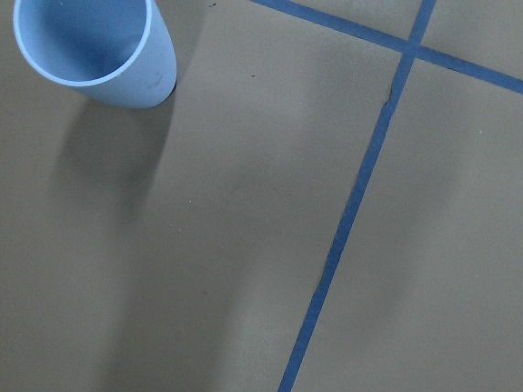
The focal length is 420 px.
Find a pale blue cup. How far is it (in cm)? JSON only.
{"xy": [106, 49], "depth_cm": 32.2}
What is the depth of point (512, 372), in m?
0.326
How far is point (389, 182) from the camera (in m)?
0.328
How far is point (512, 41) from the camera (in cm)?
32.3
